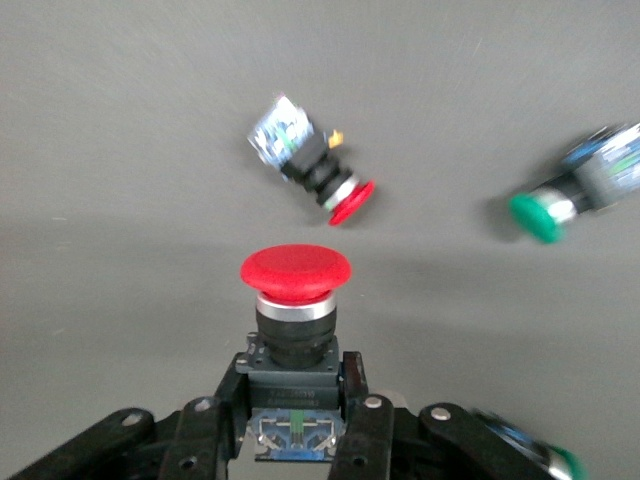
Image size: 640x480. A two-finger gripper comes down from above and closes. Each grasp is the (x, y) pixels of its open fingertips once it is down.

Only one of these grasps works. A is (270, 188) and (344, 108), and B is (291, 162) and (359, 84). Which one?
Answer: A

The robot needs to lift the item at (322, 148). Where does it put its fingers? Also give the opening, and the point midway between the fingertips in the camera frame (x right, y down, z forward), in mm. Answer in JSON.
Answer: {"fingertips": [[281, 193], [351, 121]], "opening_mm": 64, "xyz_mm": [-5, -55, 250]}

